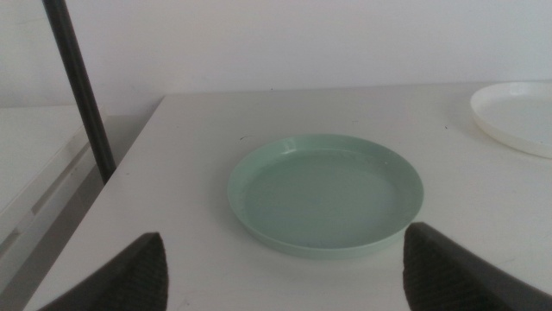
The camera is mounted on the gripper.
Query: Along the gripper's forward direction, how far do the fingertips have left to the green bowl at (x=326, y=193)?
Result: 25.9 centimeters
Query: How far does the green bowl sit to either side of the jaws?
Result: Right: 4.8 centimeters
